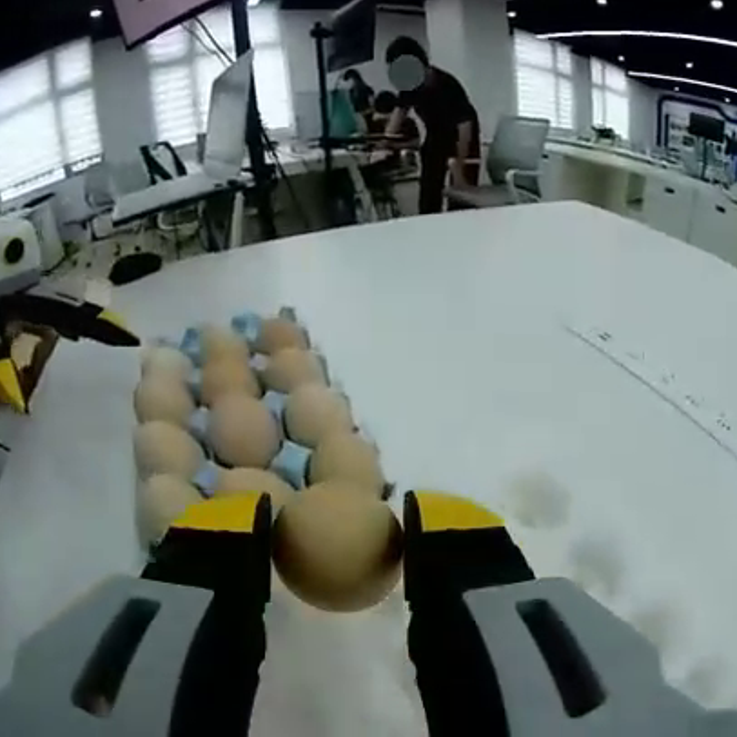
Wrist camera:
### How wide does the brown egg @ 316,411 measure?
Side to side, the width of the brown egg @ 316,411 is about 4.0 cm.

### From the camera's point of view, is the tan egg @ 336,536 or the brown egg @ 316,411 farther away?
Of the brown egg @ 316,411 and the tan egg @ 336,536, the one sitting further away is the brown egg.

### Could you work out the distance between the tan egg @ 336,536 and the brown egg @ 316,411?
The Euclidean distance from the tan egg @ 336,536 to the brown egg @ 316,411 measures 13.2 cm.

